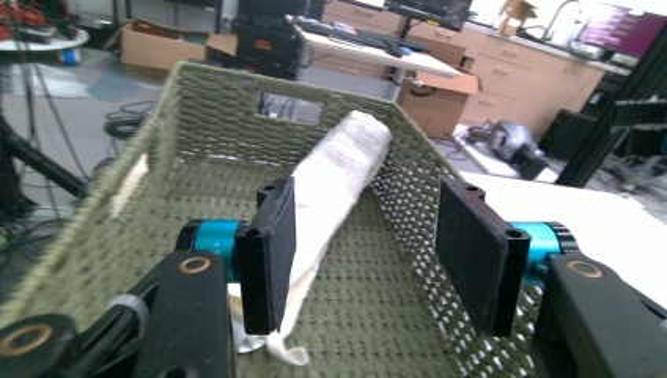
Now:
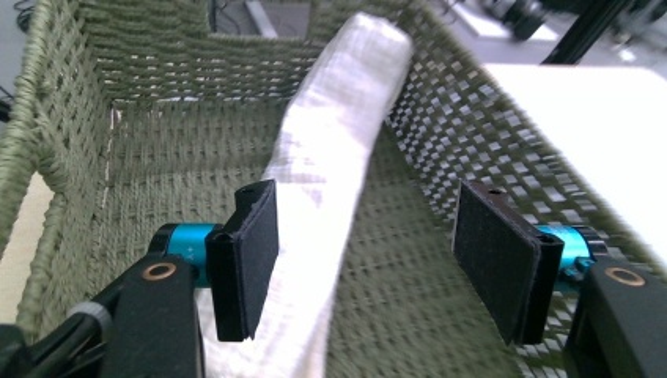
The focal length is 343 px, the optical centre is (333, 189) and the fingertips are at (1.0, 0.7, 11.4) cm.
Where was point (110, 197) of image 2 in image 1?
[165, 204]
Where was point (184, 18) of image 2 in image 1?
[241, 102]
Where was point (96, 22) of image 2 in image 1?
[188, 98]
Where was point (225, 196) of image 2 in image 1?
[244, 215]
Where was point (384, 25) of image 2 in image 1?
[370, 118]
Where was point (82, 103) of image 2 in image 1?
[166, 141]
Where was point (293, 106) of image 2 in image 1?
[302, 163]
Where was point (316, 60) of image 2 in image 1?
[323, 138]
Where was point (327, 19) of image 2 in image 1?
[334, 113]
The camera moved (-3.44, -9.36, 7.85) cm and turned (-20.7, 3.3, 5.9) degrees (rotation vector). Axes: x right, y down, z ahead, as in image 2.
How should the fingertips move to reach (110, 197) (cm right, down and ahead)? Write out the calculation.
In image 1: (165, 204)
Lens distortion: small
With the camera's turn undone = (165, 204) rotated by (20.7, -3.3, -5.9) degrees = (128, 95)
Shift in y = 95 - 197 = -102 px
Pixels from centre = 95 - 189 = -94 px
Depth = (focal length * move down - pixels from centre * move ahead) / shift = (343 * (-9.36) - (-94) * 7.85) / (-102) = (-3210.48 - (-737.9)) / (-102) = -2472.58 / (-102) = 24.2 cm
Right of the camera ≈ -15.9 cm
Down from the camera ≈ 0.6 cm
From the fingertips = (right, down, depth) - fingertips = (-15.9, 0.6, 24.2) - (1.0, 0.7, 11.4) = (-16.9, -0.1, 12.8) cm
Between the fingers? no
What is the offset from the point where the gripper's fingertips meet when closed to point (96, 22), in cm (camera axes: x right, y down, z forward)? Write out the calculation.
In image 1: (188, 98)
Lens distortion: small
With the camera's turn undone = (188, 98) rotated by (20.7, -3.3, -5.9) degrees = (117, -40)
Shift in y = -40 - 22 = -62 px
Pixels from centre = -40 - 189 = -229 px
Depth = (focal length * move down - pixels from centre * move ahead) / shift = (343 * (-9.36) - (-229) * 7.85) / (-62) = (-3210.48 - (-1797.65)) / (-62) = -1412.83 / (-62) = 22.8 cm
Right of the camera ≈ -16.0 cm
Down from the camera ≈ -11.1 cm
From the fingertips = (right, down, depth) - fingertips = (-16.0, -11.1, 22.8) - (1.0, 0.7, 11.4) = (-17.0, -11.8, 11.4) cm
Between the fingers? no
